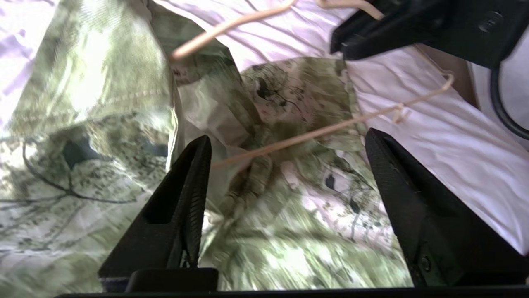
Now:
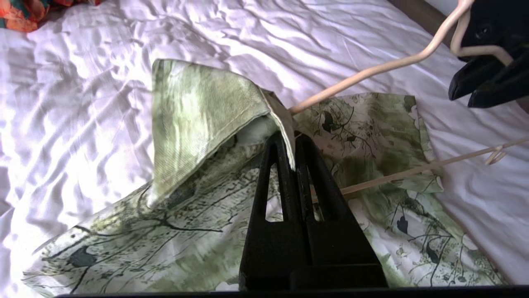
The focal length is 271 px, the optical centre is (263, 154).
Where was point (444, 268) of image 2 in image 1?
[363, 216]
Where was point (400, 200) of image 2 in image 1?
[329, 159]
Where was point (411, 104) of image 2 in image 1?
[341, 68]
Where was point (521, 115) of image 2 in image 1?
[436, 77]
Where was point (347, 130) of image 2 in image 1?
[281, 95]
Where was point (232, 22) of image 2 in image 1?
out of view
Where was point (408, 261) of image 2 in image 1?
[334, 214]
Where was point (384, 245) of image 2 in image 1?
[312, 201]
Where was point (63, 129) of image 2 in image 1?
out of view
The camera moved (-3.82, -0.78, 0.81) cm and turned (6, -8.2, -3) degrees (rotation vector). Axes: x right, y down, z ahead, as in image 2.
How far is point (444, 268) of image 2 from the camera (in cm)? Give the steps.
Same point in image 1: (363, 216)
Lens distortion: small
Corrected for the turn = (363, 216) rotated by (-6, 8.2, 3) degrees = (409, 259)
Parallax in x = 409 - 444 = -35 px
Pixels from centre = 409 - 263 = 146 px
Depth = (focal length × move right - pixels from centre × move ahead) / parallax = (271 × (-3.82) - 146 × 0.81) / (-35) = (-1035.22 - 118.26) / (-35) = -1153.48 / (-35) = 33.0 cm
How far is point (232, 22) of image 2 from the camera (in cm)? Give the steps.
Same point in image 1: out of view, so can't triangulate
Depth ≈ 56.1 cm
